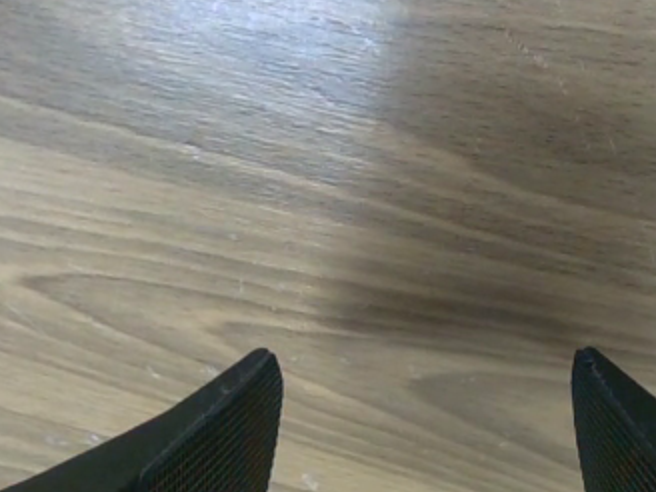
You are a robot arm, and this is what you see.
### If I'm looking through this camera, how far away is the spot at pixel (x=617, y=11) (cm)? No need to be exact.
11

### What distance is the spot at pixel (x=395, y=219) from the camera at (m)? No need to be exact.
0.15

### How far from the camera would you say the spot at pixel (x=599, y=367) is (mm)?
127

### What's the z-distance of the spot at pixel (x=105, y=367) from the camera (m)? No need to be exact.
0.19

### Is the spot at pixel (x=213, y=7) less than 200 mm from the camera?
Yes

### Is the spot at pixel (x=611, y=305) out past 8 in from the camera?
No

